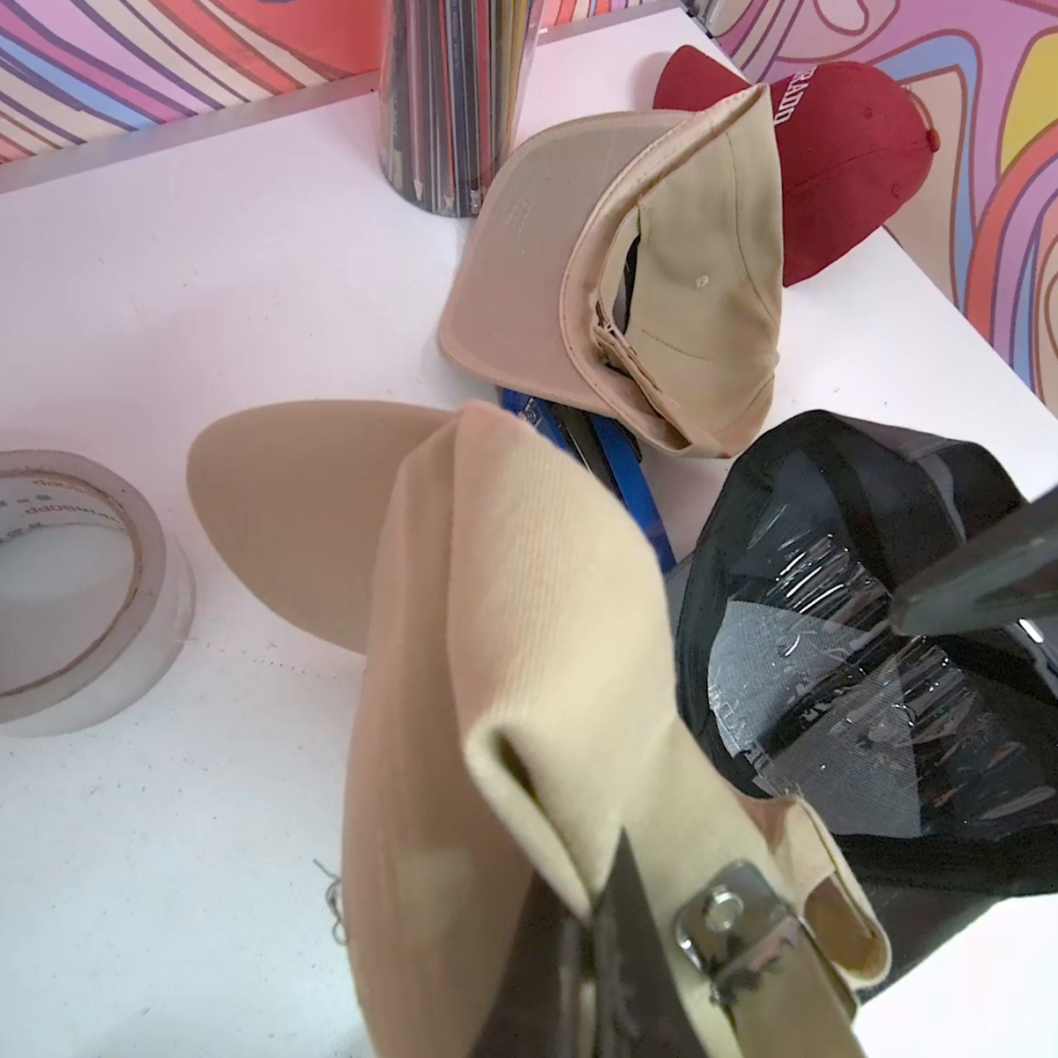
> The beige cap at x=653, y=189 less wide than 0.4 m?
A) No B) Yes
B
